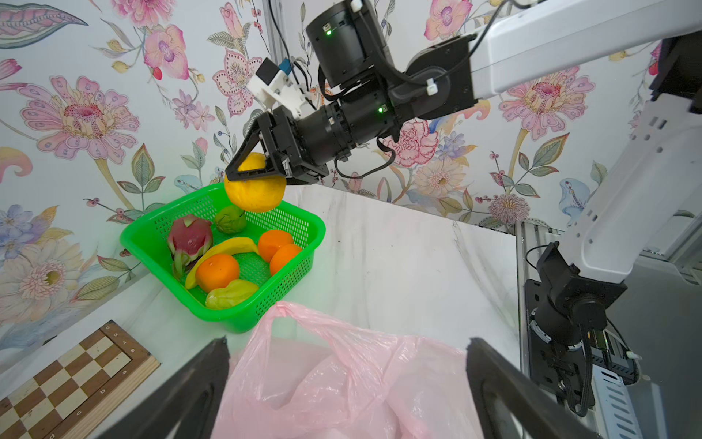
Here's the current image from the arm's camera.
Operator: Does the yellow fruit at (256,194) appear on the left or right relative to the tool tip?
a) right
b) left
Robot: b
Operator: tool tip to the basket at (292,283), distance please
a) 0.578 m
b) 0.401 m
Robot: b
Operator: What is the remaining forward travel for the fingers to reach the yellow fruit at (256,194)?
a) 0.216 m
b) 0.070 m
c) 0.123 m
d) 0.379 m
Robot: a
